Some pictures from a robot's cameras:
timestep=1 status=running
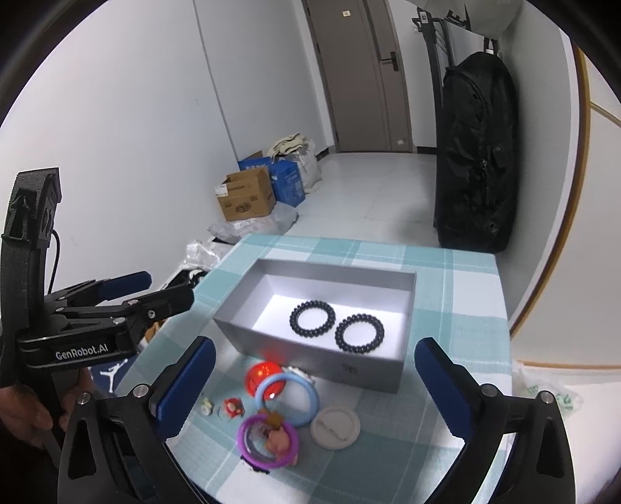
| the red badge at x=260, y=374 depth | 220 millimeters |
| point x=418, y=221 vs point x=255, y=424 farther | point x=418, y=221 |
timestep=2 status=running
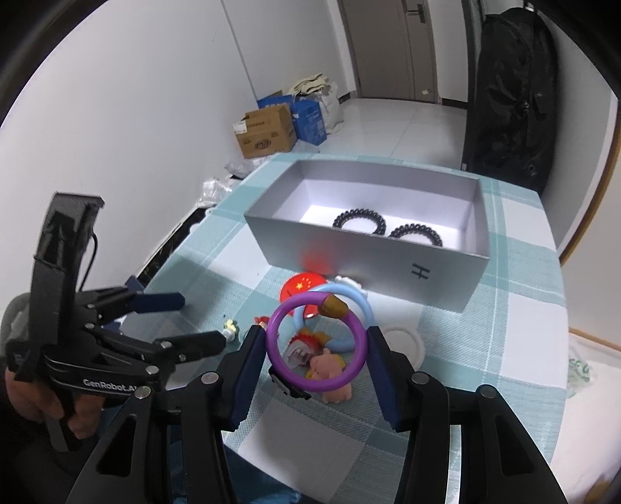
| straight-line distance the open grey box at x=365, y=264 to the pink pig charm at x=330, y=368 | 74 millimeters |
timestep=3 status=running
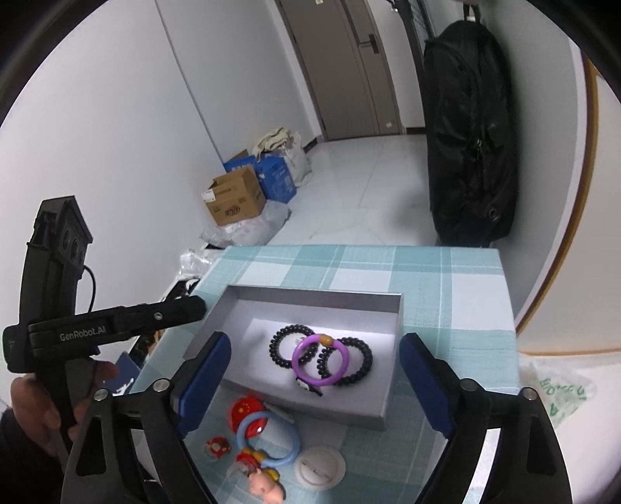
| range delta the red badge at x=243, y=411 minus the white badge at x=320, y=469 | 50 millimeters |
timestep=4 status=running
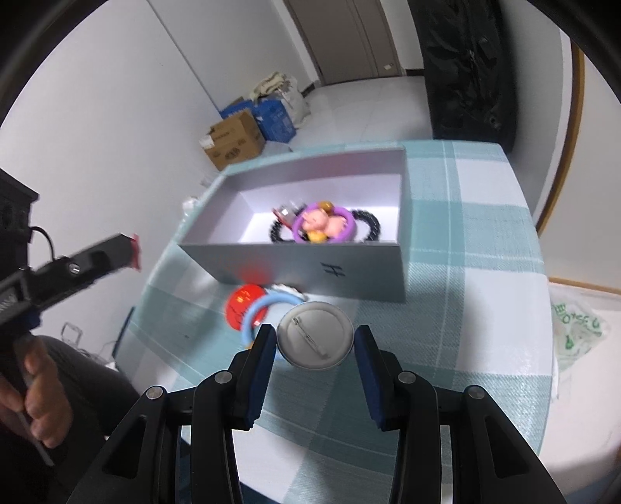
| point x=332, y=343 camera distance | 122 millimeters |
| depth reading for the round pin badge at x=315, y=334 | 125 millimeters |
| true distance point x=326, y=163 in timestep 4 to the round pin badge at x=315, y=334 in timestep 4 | 139 millimeters |
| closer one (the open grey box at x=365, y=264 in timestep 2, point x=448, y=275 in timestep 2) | point x=448, y=275 in timestep 2 |
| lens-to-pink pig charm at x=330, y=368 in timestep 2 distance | 136 millimeters |
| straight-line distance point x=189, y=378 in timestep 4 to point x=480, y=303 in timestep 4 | 240 millimeters |
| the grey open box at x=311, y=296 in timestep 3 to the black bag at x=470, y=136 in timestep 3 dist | 321 millimeters |
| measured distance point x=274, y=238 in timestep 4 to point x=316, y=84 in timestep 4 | 2577 millimeters |
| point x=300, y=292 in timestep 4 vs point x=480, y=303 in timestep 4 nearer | point x=480, y=303 in timestep 4 |
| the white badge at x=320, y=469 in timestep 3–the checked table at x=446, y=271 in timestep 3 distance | 242 millimeters |
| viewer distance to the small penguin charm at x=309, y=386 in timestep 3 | 194 millimeters |
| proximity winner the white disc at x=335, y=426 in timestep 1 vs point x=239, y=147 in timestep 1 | the white disc at x=335, y=426 in timestep 1 |
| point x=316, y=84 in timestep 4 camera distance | 1962 millimeters |
